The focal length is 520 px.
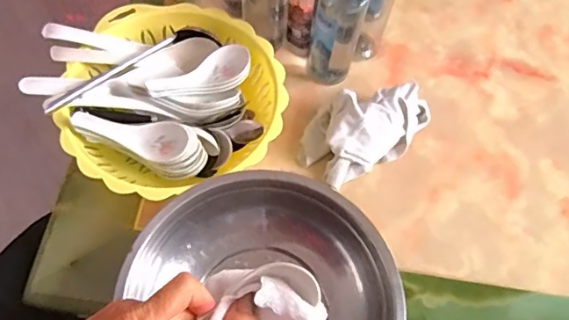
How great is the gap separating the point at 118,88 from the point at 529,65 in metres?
0.532

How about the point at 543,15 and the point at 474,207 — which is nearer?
the point at 474,207

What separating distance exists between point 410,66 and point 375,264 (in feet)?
0.985

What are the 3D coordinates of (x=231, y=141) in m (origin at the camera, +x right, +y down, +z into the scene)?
(-0.059, -0.020, 0.578)

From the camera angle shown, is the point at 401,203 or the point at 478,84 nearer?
the point at 401,203

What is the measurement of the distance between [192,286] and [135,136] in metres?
0.272

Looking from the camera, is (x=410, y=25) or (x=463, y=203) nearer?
(x=463, y=203)

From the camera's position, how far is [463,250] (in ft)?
1.893

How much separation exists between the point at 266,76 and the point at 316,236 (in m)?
0.202

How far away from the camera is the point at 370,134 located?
584 millimetres

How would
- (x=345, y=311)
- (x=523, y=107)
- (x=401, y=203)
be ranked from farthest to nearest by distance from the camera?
(x=523, y=107)
(x=401, y=203)
(x=345, y=311)

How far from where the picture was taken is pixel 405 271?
560mm

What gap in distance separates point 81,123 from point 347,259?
1.025ft

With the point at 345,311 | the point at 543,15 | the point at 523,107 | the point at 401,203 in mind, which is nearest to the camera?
the point at 345,311

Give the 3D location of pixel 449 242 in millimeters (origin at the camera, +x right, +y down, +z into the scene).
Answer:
(185, 92, 582)

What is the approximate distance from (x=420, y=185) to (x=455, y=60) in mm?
195

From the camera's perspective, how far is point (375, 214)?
59.1 centimetres

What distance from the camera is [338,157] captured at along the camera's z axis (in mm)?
593

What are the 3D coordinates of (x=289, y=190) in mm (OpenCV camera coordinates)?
(5, 31, 531)

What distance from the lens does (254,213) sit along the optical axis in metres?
0.545

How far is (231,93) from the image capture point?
1.972ft

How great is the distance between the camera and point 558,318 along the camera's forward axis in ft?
1.797

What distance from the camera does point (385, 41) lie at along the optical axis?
713 millimetres
